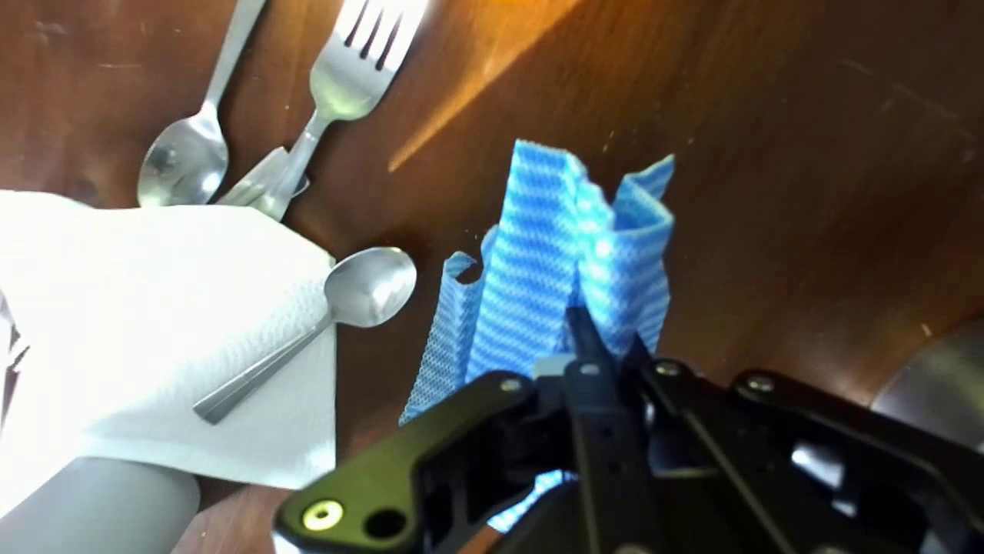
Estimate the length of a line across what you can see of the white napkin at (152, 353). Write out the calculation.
True size ≈ 16.0 cm
Edges: (27, 353), (334, 353)
Size in pixels = 334 − 27 = 307 px
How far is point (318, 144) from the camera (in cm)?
23.3
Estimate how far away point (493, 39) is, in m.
0.210
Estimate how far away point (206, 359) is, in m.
0.282
